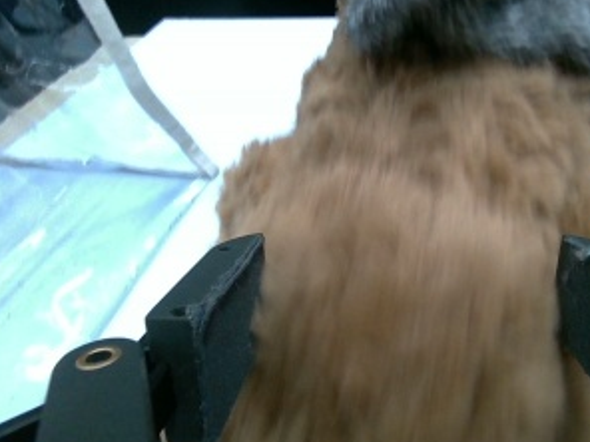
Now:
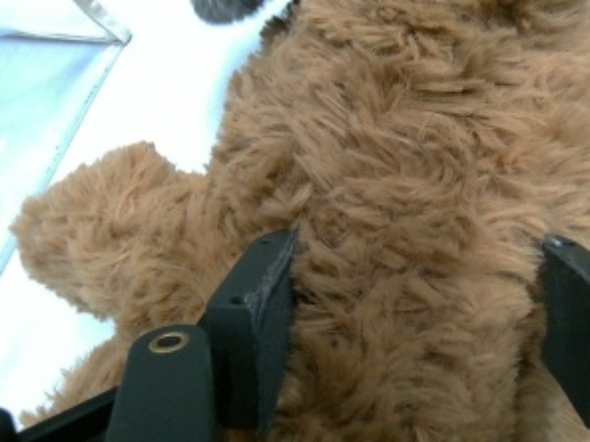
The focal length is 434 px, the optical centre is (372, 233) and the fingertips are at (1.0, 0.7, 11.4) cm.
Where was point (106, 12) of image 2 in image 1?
[202, 153]
